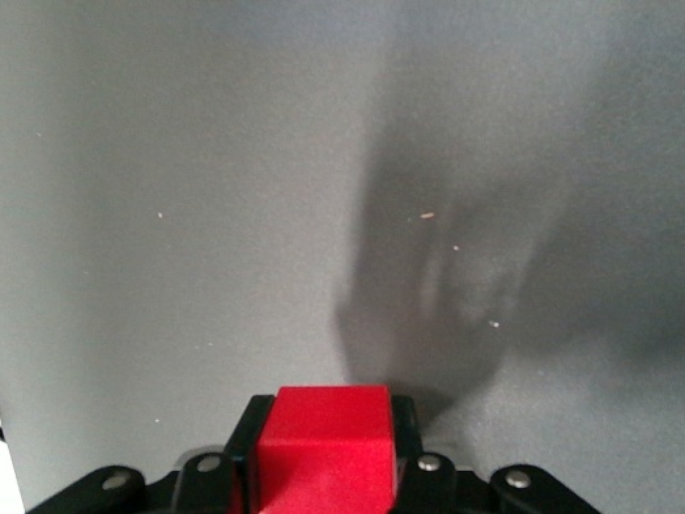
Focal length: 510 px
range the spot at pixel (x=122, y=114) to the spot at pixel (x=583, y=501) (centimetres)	18.7
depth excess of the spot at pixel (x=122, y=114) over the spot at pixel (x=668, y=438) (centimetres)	5.6
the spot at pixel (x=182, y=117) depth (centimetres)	17.4
